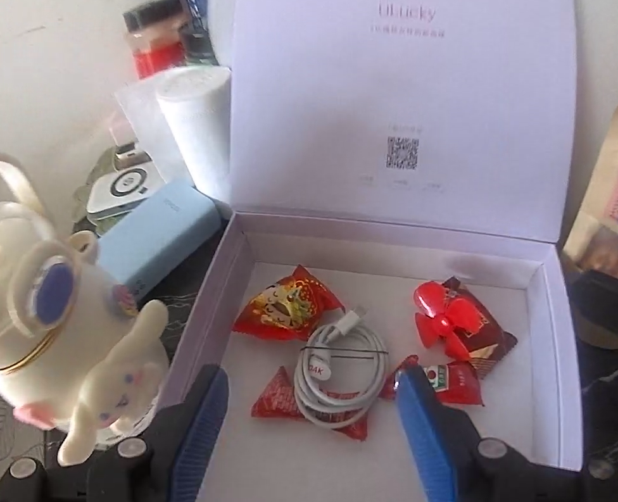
camera to the open lavender box located at (561, 367) longer than camera to point (220, 61)? -> No
How far are the open lavender box located at (561, 367) and the small red fan located at (444, 313) from each other? Answer in mm. -> 82
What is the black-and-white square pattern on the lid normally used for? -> It is scanned with a phone to open a link or information.
Can you see whether point (411, 135) or point (297, 221) is farther from the camera? -> point (297, 221)
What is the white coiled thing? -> a charging cable
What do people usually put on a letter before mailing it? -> a postage stamp
Which is closer to the camera if you compare point (224, 153) and the small red fan located at (444, 313)? -> small red fan located at (444, 313)
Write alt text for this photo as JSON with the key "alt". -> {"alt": "A robot gripper reaching over an open box that holds a coiled cable and small wrapped packets"}
